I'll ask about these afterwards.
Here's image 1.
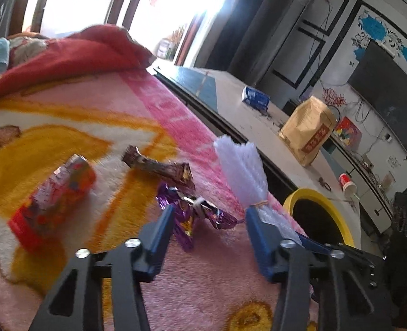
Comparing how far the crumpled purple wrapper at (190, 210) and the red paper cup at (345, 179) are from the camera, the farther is the red paper cup.
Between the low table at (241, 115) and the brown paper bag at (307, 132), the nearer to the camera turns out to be the brown paper bag.
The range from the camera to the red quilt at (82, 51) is 24.2 cm.
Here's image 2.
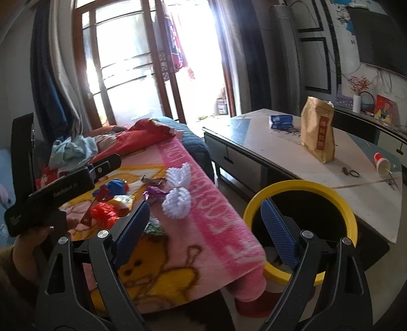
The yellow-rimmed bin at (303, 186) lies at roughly 34.5 cm from the camera.
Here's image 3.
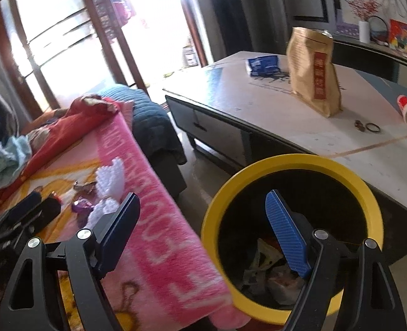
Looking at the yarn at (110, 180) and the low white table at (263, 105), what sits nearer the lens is the yarn.
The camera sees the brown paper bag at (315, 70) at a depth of 41.7 cm.
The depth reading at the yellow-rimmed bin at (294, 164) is 31.1 cm.
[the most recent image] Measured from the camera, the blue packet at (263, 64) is 77.8 cm away.
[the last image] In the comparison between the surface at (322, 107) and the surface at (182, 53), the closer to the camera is the surface at (322, 107).
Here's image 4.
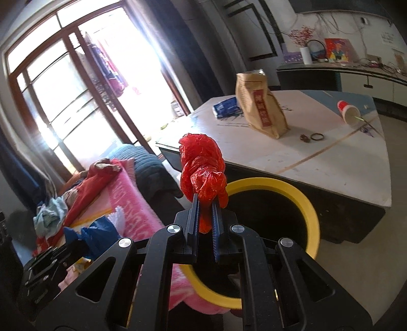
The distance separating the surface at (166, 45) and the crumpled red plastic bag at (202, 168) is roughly 178.8 cm.
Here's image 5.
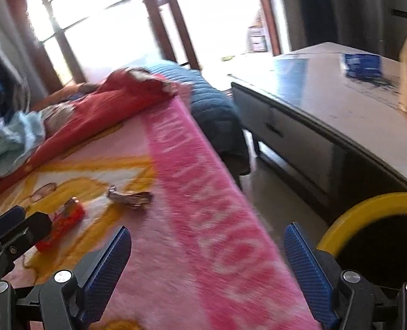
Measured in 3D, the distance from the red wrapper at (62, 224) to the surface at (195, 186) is 18.9 cm.
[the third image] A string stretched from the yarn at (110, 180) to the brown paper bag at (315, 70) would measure 55.0 cm.
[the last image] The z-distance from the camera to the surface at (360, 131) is 47.1 cm.
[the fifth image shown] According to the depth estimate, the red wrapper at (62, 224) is 27.4 cm from the camera.
